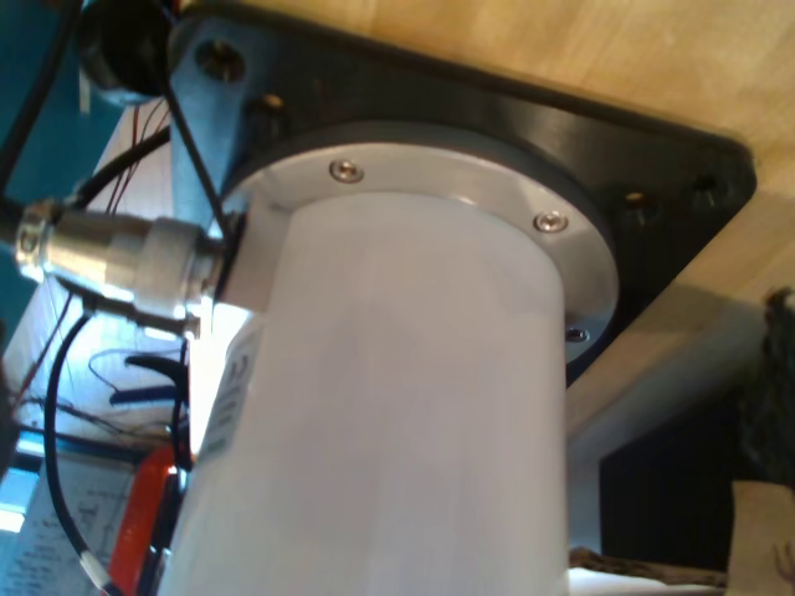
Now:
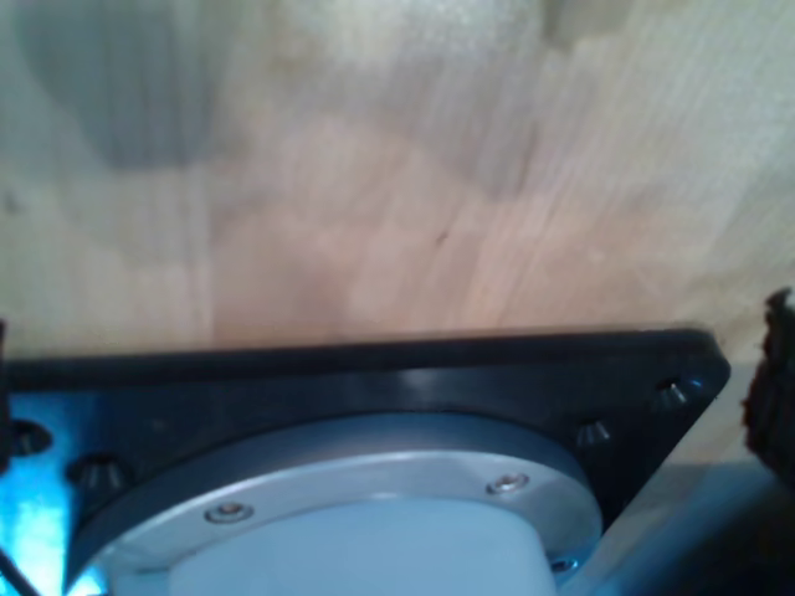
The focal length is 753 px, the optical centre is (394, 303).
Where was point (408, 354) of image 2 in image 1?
[506, 86]
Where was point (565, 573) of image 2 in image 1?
[577, 345]
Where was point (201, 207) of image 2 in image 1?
out of view
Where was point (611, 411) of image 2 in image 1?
[651, 195]
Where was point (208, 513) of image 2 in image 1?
[332, 166]
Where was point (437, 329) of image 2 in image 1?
[534, 73]
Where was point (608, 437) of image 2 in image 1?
[643, 224]
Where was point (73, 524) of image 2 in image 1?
[236, 159]
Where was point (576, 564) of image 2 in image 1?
[589, 340]
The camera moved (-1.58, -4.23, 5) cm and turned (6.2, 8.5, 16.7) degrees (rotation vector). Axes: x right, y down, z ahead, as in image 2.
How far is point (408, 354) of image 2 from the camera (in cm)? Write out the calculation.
Same point in image 1: (506, 86)
Lens distortion: small
Without the rotation = (506, 86) rotated by (-6.2, -8.5, -16.7) degrees = (340, 166)
Parallax in y = 166 - 354 = -188 px
Pixels from centre = 166 - 303 = -137 px
Depth = (focal length × move down - pixels from centre × move ahead) / parallax = (753 × (-4.23) - (-137) × 5) / (-188) = (-3185.19 - (-685)) / (-188) = -2500.19 / (-188) = 13.3 cm
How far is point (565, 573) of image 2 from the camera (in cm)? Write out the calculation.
Same point in image 1: (577, 345)
Lens distortion: small
Without the rotation = (577, 345) rotated by (-6.2, -8.5, -16.7) degrees = (480, 387)
Parallax in y = 387 - 573 = -186 px
Pixels from centre = 387 - 303 = 84 px
Depth = (focal length × move down - pixels from centre × move ahead) / parallax = (753 × (-4.23) - 84 × 5) / (-186) = (-3185.19 - 420) / (-186) = -3605.19 / (-186) = 19.4 cm
